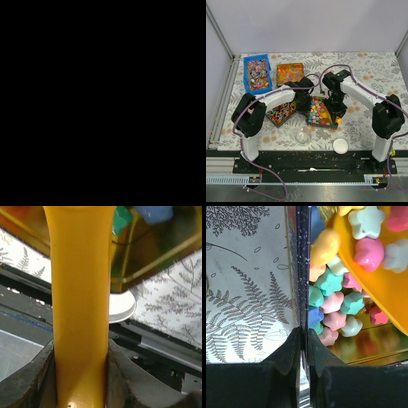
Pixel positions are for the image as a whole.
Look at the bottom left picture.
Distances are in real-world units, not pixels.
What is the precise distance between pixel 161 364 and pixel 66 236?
331 millimetres

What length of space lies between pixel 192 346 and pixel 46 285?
21.5cm

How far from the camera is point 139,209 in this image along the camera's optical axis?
0.525 feet

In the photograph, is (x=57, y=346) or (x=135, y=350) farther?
(x=135, y=350)

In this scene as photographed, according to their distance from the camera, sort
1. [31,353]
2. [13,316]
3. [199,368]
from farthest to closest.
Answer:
[31,353], [199,368], [13,316]

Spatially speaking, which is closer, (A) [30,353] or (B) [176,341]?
(B) [176,341]

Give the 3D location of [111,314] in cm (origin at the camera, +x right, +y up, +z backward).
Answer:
(1.1, -0.9, -31.0)

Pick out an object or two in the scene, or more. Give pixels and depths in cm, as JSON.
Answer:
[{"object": "orange scoop", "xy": [79, 281], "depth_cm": 9.0}]

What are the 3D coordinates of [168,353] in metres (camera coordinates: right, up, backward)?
(0.095, -0.066, -0.388)

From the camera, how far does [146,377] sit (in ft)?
0.29

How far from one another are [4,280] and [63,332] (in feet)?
0.77

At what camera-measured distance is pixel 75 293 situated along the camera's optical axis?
9.2 cm

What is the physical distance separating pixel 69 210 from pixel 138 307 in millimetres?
224

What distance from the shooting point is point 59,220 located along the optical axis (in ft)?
0.26

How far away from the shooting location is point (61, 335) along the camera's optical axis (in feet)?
0.33

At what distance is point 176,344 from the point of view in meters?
0.37

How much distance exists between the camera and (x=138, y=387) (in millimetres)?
80

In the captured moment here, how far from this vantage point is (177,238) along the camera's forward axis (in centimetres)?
15.0
